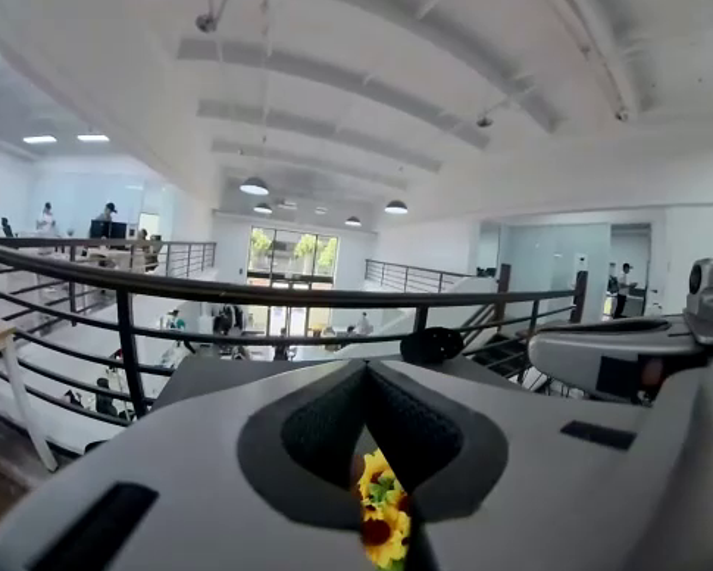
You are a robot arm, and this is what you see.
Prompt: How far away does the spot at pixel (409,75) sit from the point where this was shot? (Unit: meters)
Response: 2.300 meters

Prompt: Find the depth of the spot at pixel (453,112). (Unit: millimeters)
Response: 2957 millimeters

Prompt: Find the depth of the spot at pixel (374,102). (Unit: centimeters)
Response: 297.2 centimeters

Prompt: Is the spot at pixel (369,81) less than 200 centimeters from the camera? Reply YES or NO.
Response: NO

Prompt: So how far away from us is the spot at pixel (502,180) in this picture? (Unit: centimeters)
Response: 370.6 centimeters

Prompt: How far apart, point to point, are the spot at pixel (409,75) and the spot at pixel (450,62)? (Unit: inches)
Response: 25.1 inches

